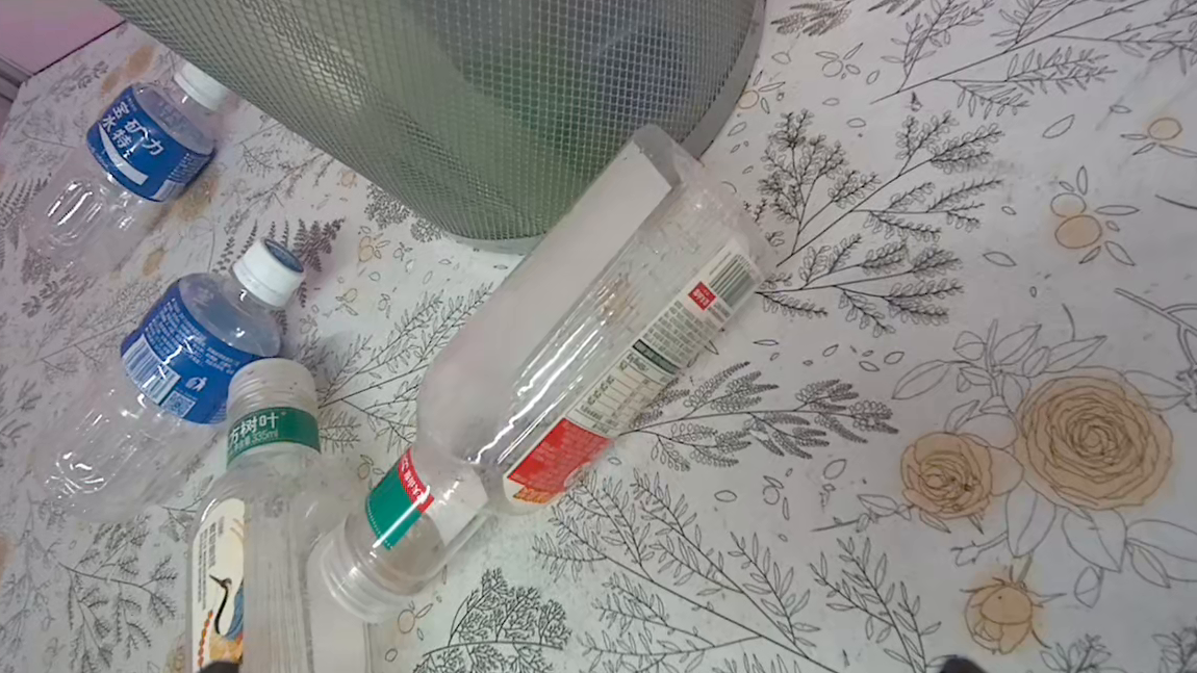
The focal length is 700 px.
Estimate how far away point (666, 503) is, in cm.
26.6
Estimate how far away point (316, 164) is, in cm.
45.2
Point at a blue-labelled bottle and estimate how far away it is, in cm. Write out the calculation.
Pixel: (132, 432)
Edges: (68, 508), (287, 250)
Apparent size = √((287 − 68)² + (508 − 250)²) = 338 px
Real size ≈ 16.5 cm
Distance from the camera = focal length × real size ÷ apparent size = 700 × 16.5 ÷ 338 = 34.2 cm
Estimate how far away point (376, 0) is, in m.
0.199
